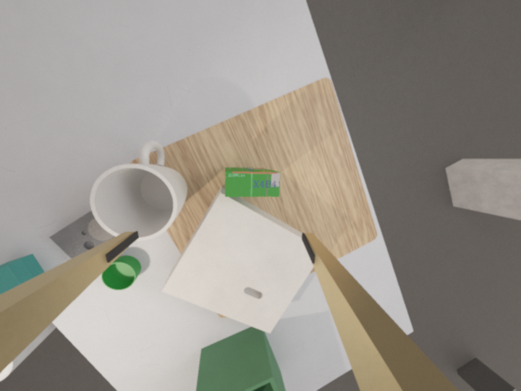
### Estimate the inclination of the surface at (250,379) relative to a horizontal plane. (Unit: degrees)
90

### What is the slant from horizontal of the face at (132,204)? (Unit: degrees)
85

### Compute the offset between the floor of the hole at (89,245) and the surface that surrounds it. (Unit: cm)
0.7

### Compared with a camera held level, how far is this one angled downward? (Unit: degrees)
75

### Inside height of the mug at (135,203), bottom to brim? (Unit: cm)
10.8

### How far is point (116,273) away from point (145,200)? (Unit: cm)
14.6

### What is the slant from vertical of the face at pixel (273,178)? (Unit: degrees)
90

